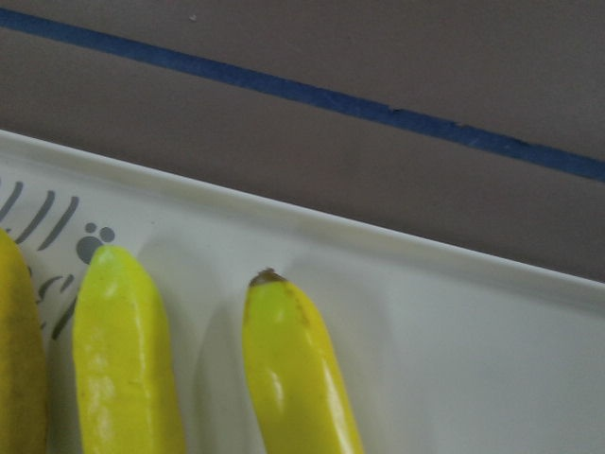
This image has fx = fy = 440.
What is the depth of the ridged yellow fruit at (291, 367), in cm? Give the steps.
Real size ≈ 3.4 cm
Endpoints: (247, 381), (334, 355)
Size in the image = √((334 - 247)² + (381 - 355)²) = 91 px
Depth = focal length · real size / size in the image = 440 · 3.4 / 91 = 16.4 cm
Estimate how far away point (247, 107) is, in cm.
21.1
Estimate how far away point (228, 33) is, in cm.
21.7
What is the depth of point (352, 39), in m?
0.215
